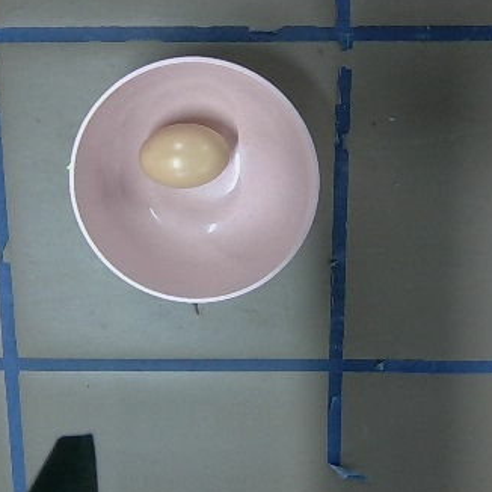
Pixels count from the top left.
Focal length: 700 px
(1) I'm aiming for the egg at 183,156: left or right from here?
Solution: left
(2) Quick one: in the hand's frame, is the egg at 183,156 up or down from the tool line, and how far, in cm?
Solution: 5.3 cm up
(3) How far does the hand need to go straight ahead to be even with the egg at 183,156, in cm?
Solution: 29.2 cm
